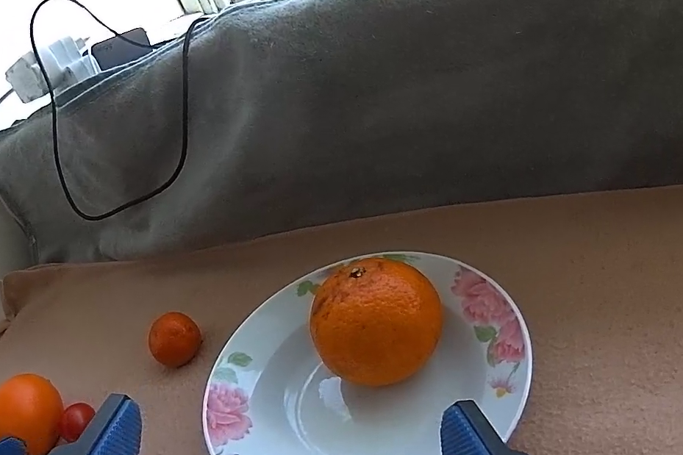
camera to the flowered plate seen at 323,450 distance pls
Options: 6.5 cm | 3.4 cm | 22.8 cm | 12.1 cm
22.8 cm
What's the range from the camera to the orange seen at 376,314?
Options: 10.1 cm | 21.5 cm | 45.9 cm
21.5 cm
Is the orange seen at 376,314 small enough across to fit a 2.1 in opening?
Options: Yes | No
No
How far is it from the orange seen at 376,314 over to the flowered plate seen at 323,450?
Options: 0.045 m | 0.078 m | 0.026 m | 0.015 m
0.078 m
